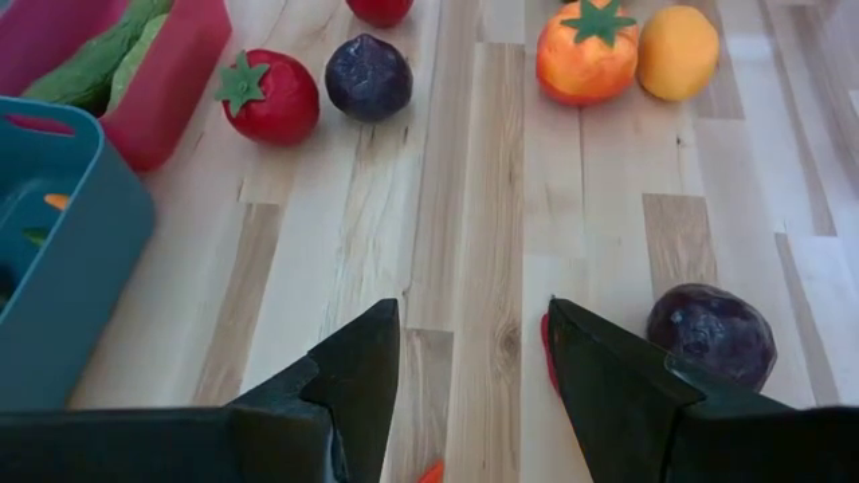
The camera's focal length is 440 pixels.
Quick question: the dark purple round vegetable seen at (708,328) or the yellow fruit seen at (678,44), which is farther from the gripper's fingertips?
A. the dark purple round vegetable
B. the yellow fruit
B.
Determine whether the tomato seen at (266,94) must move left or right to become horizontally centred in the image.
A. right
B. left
A.
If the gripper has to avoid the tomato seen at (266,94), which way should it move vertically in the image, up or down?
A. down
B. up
A.
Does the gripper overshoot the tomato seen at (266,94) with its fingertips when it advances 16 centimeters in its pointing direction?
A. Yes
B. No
B.
